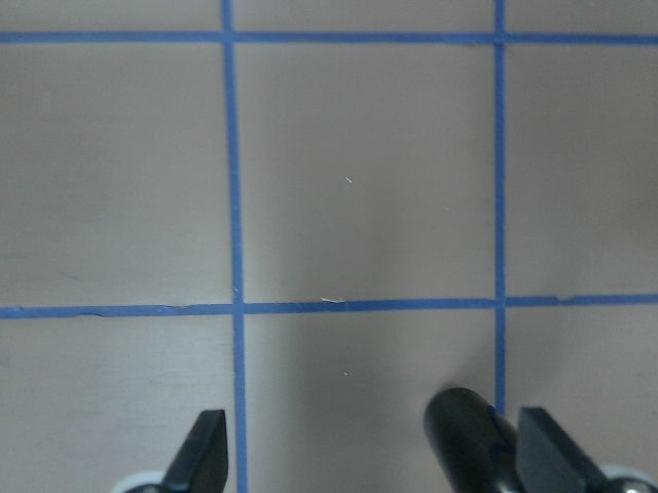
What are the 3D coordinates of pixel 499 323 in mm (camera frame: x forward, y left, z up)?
(443, -154, -72)

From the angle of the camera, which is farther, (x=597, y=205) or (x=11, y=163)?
(x=597, y=205)

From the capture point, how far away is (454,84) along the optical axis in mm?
432

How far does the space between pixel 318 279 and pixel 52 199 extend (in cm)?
24.4

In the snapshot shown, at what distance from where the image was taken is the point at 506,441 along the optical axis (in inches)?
13.03

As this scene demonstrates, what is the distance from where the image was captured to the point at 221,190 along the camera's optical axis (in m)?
0.42

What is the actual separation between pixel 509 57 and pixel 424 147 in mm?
114

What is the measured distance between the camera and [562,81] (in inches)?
17.18

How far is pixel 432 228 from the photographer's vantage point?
1.430 feet

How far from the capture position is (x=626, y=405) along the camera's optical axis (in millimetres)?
453

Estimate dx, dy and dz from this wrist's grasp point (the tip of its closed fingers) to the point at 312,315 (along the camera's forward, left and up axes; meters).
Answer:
(0.273, 0.031, -0.006)

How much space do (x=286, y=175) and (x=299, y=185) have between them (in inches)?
0.59

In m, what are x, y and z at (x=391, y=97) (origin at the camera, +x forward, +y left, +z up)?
(0.429, -0.052, 0.134)

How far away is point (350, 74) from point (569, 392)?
360 millimetres

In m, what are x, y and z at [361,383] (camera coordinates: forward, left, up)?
(0.439, -0.026, -0.127)

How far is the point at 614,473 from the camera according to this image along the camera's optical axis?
45.5cm

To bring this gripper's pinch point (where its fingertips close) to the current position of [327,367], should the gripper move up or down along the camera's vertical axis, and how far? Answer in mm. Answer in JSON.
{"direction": "down", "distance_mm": 53}

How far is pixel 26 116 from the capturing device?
1.358 feet

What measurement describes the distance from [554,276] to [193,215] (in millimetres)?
337

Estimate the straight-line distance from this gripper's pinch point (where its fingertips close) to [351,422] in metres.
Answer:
0.30

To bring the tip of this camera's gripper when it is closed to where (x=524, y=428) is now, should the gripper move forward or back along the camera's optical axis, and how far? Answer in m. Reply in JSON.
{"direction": "back", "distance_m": 0.020}

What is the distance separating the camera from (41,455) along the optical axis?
0.43m

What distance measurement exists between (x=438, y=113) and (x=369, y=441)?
0.31 m
